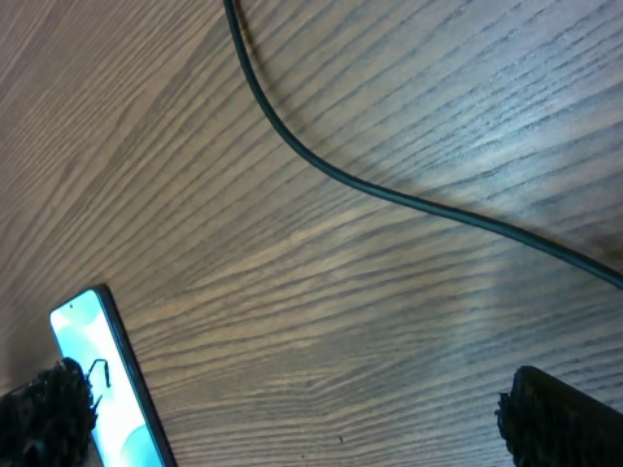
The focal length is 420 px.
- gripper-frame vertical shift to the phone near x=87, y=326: 115 mm down
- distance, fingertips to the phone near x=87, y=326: 261 mm
